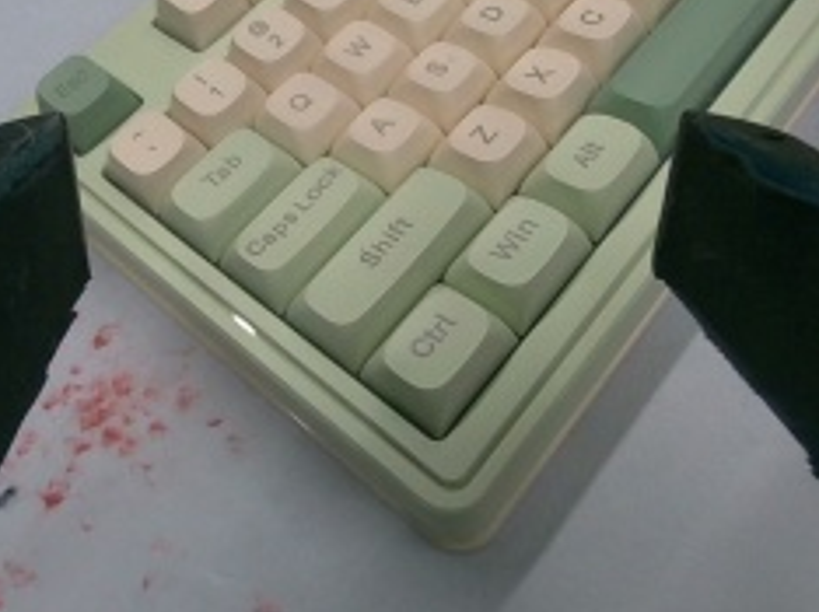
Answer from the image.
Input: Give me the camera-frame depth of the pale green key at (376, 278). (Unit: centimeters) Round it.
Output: 14 cm
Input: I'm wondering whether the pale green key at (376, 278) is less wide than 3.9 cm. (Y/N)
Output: Y
